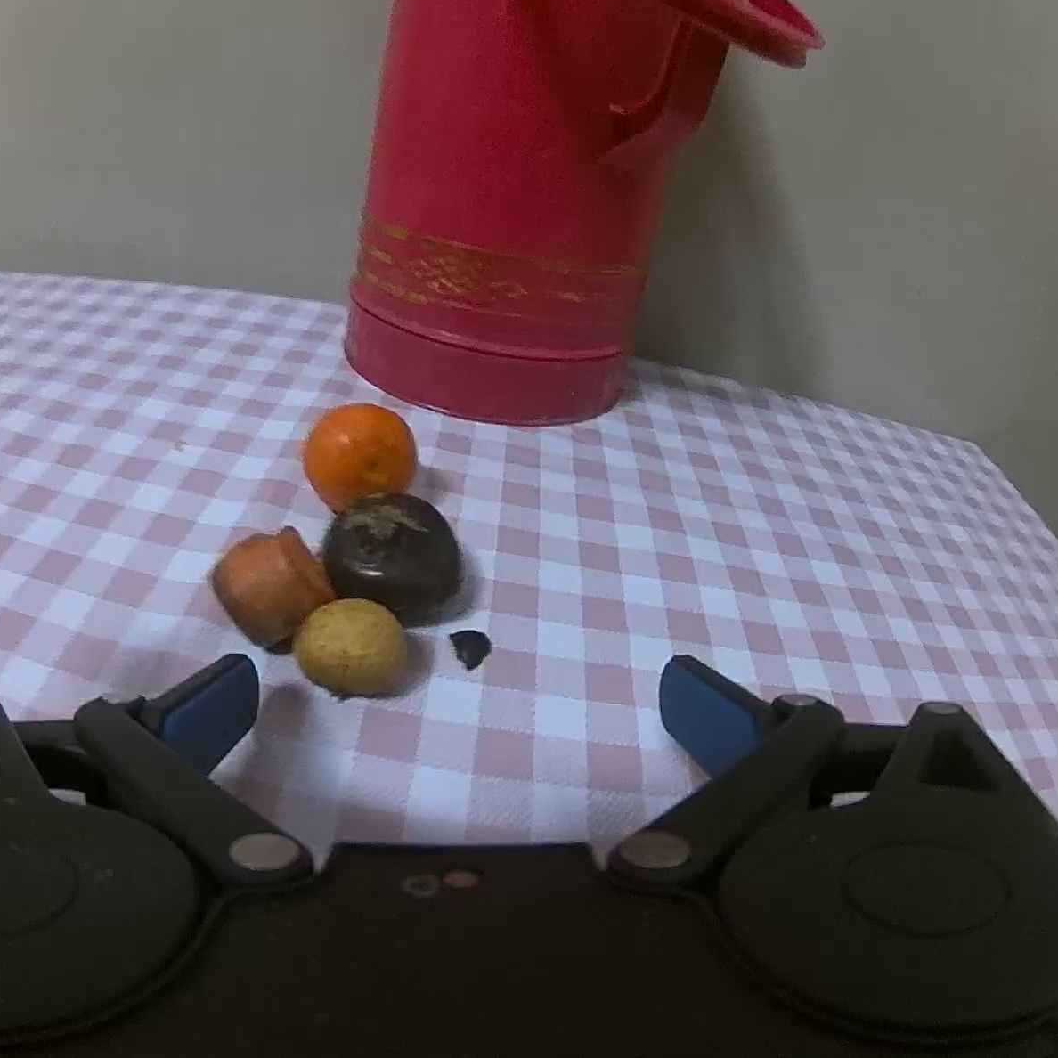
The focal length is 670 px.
As a diptych made by cutting this image in two, which panel shows the small yellow fruit located at x=352, y=649, left or right?

Left

Suppose the image is mirrored across its horizontal midline. Is the pink-and-white checked cloth located at x=79, y=441 then right or left of centre?

Left

